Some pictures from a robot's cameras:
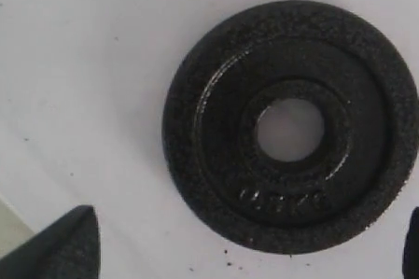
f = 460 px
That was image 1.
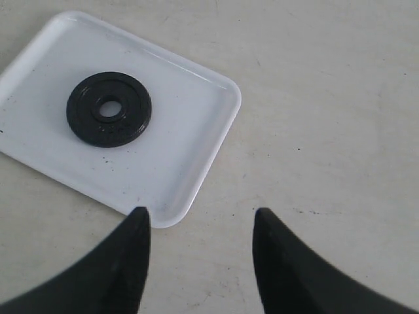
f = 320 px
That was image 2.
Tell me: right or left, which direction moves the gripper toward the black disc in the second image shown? left
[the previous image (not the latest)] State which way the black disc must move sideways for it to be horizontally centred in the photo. left
